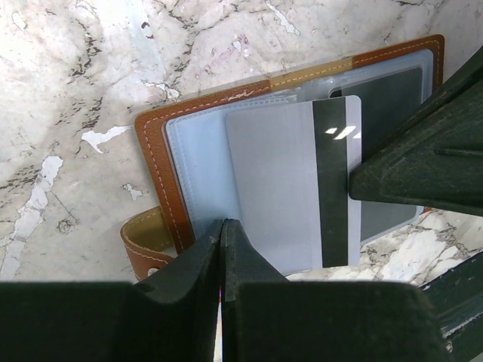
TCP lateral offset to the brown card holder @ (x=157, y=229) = left by 3cm
